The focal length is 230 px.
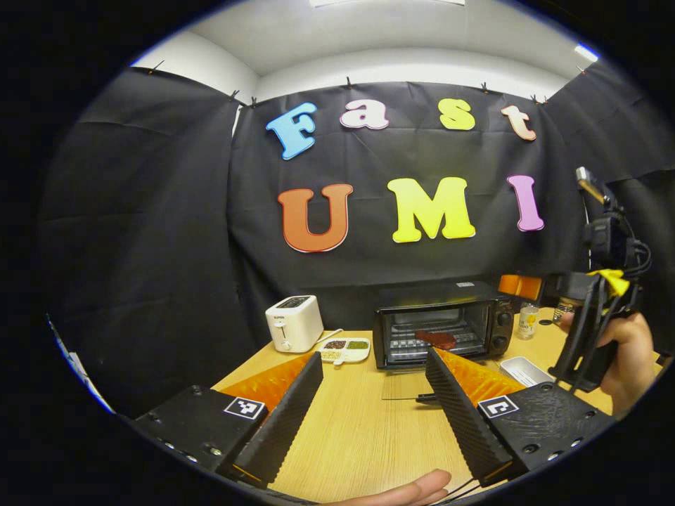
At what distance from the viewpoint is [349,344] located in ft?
2.083

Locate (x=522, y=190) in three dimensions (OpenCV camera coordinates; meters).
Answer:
(0.780, -0.320, 0.694)

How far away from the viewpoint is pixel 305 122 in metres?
0.882

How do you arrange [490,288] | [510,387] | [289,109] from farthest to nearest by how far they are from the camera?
1. [289,109]
2. [490,288]
3. [510,387]

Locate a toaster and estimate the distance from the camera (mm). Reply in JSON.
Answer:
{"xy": [293, 322], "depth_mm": 612}

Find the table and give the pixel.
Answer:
(365, 429)

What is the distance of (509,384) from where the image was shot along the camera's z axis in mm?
66

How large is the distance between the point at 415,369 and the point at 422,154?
2.903 feet

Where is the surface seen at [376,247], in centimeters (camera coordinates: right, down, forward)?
(14.6, -2.3, 83.3)

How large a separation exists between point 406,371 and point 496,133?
117.0 centimetres

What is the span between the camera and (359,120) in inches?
33.62

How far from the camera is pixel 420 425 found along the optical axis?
0.875 ft

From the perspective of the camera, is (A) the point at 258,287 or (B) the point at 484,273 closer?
(B) the point at 484,273

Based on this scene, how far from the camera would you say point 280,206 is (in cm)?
91.6

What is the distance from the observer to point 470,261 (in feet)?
2.478

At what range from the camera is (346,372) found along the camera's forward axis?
0.506m

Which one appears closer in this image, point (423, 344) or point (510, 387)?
point (510, 387)

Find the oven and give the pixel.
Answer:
(441, 325)

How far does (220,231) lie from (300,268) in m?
0.384

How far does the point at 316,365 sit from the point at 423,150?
957 millimetres
